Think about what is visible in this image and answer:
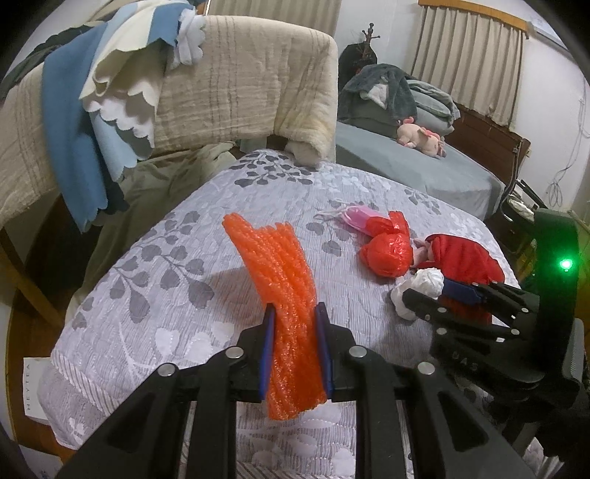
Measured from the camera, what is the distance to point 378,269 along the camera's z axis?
0.213 m

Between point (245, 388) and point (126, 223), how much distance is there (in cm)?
122.5

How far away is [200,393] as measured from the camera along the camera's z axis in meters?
0.055

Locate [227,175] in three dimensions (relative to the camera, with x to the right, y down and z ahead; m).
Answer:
(-0.108, -0.122, 0.338)

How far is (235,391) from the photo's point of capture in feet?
0.210

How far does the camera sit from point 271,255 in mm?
136

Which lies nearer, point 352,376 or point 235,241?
point 352,376

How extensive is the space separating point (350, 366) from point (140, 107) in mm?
354

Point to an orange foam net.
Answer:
(280, 287)

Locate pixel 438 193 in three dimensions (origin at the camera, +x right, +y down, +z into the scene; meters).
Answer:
(0.534, -0.216, 0.695)

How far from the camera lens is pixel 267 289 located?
0.120m

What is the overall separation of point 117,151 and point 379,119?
1.440 metres

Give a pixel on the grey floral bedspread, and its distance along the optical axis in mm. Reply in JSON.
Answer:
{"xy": [177, 265], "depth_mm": 195}

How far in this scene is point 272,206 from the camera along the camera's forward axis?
291 mm

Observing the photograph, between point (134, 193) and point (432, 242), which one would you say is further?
point (134, 193)

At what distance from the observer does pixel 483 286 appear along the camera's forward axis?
0.151 metres

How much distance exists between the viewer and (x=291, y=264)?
0.458 ft

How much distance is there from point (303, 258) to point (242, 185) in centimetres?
21.4

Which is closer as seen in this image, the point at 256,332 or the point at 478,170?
the point at 256,332
